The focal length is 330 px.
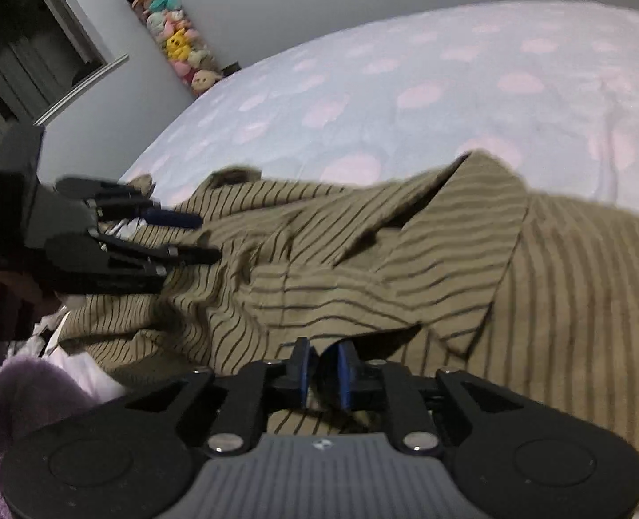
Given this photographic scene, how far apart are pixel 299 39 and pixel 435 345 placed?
171.1 centimetres

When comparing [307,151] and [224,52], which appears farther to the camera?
[224,52]

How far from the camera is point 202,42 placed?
4.838ft

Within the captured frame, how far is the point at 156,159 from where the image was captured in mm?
745

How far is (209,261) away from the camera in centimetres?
24.9

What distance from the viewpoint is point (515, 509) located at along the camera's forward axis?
32 millimetres

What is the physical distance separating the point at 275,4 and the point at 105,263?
1654 mm

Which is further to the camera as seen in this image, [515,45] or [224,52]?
[224,52]

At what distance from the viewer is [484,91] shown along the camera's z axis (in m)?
0.335

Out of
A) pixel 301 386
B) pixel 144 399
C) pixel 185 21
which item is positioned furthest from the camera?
pixel 185 21

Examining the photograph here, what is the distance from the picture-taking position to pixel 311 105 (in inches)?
19.63

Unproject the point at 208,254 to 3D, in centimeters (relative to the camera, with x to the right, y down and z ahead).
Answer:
(-8.8, -0.4, 24.9)

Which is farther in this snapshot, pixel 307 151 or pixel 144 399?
pixel 307 151

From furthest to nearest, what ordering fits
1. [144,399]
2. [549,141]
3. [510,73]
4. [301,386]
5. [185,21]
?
[185,21]
[510,73]
[549,141]
[301,386]
[144,399]

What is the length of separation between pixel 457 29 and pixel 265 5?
1200 mm

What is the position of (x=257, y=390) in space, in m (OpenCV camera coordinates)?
(-0.016, 0.033, 0.076)

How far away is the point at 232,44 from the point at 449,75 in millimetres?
1580

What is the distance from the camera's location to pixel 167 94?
5.048 feet

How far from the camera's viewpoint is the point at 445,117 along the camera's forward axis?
1.074 ft

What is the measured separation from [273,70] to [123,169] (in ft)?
3.373

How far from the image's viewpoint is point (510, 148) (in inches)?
9.96

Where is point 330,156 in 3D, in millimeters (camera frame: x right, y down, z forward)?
(12, -119, 366)

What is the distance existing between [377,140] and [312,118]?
0.504ft
